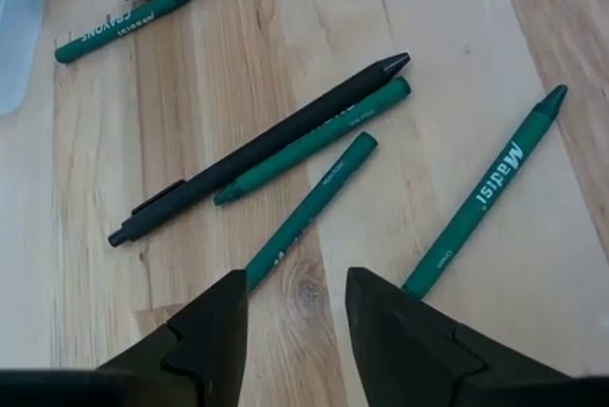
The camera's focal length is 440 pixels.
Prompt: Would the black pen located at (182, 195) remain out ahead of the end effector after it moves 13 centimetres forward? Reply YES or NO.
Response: NO.

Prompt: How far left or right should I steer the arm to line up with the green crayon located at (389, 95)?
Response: Should be 3.8 centimetres to the right.

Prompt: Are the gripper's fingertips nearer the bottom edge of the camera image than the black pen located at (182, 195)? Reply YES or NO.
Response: YES.

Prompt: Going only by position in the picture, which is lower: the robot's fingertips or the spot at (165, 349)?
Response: In the picture, the spot at (165, 349) appears lower than the robot's fingertips.

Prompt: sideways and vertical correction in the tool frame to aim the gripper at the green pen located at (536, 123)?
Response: Move the gripper 8.2 centimetres to the right and 3.4 centimetres up.

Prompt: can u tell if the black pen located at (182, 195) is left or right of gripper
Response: The black pen located at (182, 195)? left.

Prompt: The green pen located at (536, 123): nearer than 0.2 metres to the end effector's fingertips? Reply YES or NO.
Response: YES.

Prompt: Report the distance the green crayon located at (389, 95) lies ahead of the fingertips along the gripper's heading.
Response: It's 7.3 centimetres.

